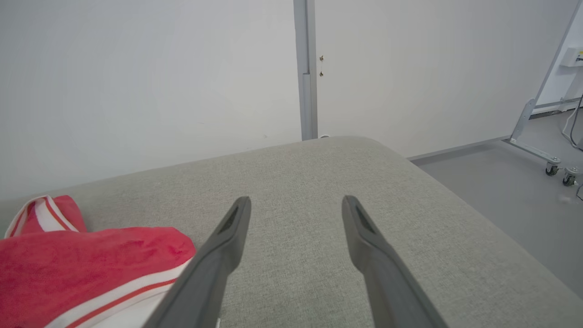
Need depth of the spot at pixel 188,53 from the camera. Tell me briefly.
Answer:
Close to 45.1 centimeters.
Find the distance between the white wall at pixel 137,68 and the spot at pixel 228,41. Tell me briefly.
Answer:
roughly 18.8 centimeters
Depth to the white wall at pixel 137,68, please. Answer in a sentence.
Answer:
The depth is 43.8 centimeters.
